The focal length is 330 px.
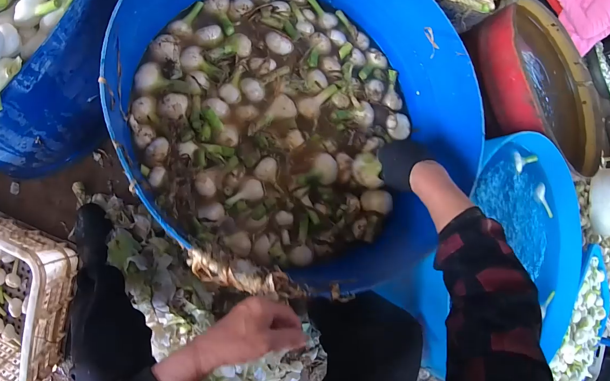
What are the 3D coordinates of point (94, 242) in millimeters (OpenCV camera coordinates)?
(-457, 108, 614)

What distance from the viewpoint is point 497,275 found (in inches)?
12.49

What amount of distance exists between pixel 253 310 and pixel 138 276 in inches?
17.77

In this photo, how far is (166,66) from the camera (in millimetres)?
515

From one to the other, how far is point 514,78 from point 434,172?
47.9cm

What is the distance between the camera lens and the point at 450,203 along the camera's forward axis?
1.352 feet

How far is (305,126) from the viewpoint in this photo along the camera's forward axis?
1.990ft

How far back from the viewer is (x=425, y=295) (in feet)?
1.68

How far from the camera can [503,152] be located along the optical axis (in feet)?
2.10

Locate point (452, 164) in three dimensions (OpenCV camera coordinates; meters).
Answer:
(0.284, -0.052, 0.594)

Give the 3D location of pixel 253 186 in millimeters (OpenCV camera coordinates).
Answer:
(-85, -6, 552)

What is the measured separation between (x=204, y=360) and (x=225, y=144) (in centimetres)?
35.7

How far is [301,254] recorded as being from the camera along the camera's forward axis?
57.3cm

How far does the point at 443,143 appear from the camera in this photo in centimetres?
61.2

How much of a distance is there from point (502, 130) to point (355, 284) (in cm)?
64.3

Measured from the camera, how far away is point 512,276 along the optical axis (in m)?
0.31
